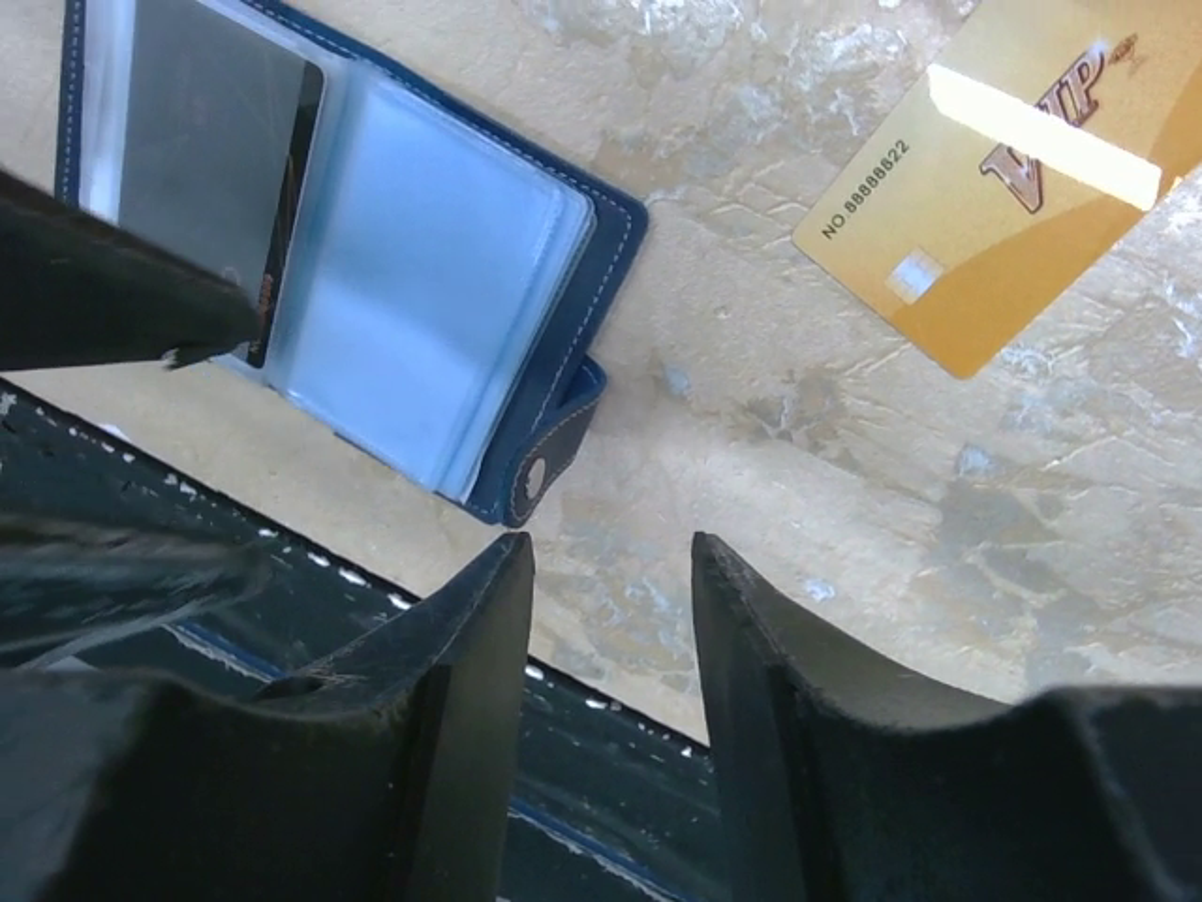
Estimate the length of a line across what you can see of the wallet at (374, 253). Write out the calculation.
Physical span ≈ 16.7 cm
Edges: (63, 73), (604, 387)
Apparent span = √((604 - 63)² + (387 - 73)²) = 626 px
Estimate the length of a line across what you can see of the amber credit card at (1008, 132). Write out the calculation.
Physical span ≈ 5.3 cm
Edges: (930, 68), (1127, 230)
Apparent span = √((1127 - 930)² + (230 - 68)²) = 255 px
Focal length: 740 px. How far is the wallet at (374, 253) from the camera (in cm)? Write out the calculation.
Depth = focal length × physical span / apparent span = 740 × 16.7 / 626 = 19.7 cm
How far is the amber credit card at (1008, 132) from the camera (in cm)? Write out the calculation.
Depth = focal length × physical span / apparent span = 740 × 5.3 / 255 = 15.4 cm
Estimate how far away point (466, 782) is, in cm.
8.4
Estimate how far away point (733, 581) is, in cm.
11.3
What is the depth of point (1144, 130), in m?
0.14
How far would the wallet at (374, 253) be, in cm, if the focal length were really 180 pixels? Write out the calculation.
Depth = focal length × physical span / apparent span = 180 × 16.7 / 626 = 4.8 cm
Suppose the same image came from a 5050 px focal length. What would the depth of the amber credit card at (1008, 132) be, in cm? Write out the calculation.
Depth = focal length × physical span / apparent span = 5050 × 5.3 / 255 = 105.0 cm
